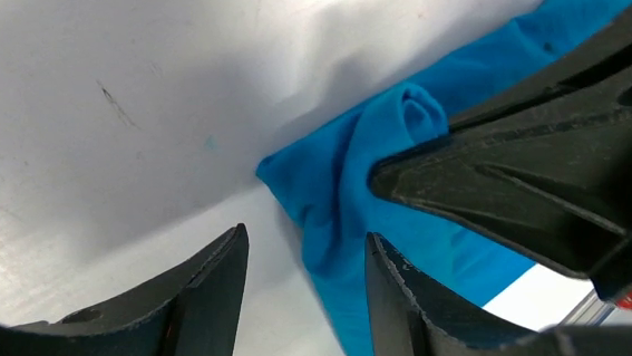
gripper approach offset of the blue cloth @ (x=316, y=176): 0.03 meters
